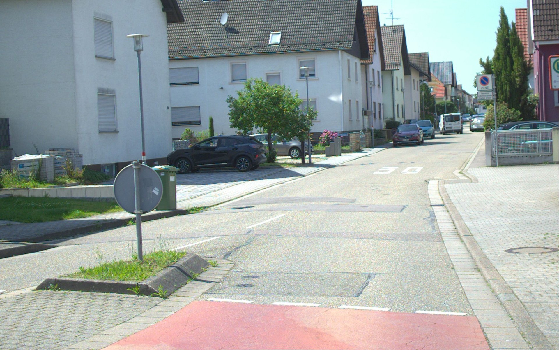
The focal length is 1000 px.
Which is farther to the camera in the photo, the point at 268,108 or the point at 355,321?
the point at 268,108

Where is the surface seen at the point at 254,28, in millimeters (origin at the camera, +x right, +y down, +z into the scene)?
(-1662, -10031, 70578)

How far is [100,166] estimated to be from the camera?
1451 inches

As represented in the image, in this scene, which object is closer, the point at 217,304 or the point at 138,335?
the point at 138,335

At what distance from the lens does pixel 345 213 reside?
21.1 meters

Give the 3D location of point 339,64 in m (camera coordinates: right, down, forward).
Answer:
(4.20, -7.21, 67.47)

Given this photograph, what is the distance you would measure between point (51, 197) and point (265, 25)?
4450cm

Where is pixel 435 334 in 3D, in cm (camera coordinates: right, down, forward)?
(137, 139, 862)

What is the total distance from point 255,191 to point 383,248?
16.0 m

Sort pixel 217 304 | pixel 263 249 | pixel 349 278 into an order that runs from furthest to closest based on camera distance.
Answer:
1. pixel 263 249
2. pixel 349 278
3. pixel 217 304

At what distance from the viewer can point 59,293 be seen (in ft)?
35.2

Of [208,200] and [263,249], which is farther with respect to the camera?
[208,200]

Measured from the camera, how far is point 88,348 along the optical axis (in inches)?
314

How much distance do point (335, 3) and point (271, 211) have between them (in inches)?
1969

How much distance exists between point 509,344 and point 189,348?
2.60m

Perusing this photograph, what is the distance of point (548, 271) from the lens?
39.6 ft

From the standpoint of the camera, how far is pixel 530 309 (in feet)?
31.7

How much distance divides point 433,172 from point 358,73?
34296mm

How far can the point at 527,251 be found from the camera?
14.0 meters

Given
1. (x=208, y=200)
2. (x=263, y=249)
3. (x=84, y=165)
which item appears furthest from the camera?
(x=84, y=165)

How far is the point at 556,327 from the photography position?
28.9 ft

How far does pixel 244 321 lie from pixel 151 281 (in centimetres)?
193

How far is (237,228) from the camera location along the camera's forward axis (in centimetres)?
1860
